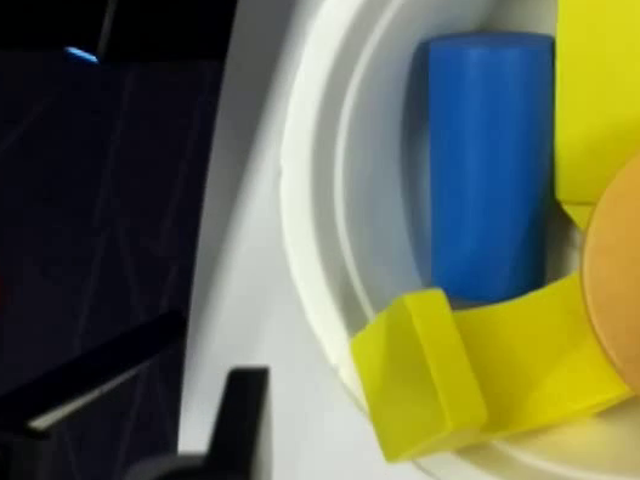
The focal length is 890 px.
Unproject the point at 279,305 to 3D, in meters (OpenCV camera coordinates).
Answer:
(-0.012, 0.020, 0.274)

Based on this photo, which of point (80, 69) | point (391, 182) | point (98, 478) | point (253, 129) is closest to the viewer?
point (391, 182)

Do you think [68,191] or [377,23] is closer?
[377,23]

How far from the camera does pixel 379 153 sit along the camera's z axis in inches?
8.60

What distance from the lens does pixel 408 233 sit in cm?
23.3

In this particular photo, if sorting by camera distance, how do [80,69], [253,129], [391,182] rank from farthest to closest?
[80,69] > [253,129] > [391,182]

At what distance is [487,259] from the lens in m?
0.209

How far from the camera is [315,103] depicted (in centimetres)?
20.1

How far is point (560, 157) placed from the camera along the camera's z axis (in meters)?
0.203

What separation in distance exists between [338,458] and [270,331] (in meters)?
0.046

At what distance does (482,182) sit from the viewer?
0.205 metres

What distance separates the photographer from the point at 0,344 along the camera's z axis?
1.230 m

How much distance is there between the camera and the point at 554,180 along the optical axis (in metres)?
0.209

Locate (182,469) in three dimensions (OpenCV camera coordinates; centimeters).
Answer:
(-1.8, 3.0, 11.6)

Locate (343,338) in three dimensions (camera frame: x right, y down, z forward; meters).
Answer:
(0.005, 0.023, 0.204)

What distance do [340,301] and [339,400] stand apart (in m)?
0.077

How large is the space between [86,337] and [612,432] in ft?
3.446

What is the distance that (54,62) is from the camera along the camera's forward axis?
1125 millimetres

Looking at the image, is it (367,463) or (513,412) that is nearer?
(513,412)

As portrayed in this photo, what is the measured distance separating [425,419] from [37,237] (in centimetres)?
106.4

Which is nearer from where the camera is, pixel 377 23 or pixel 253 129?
pixel 377 23

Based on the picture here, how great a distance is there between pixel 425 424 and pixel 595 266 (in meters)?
0.049
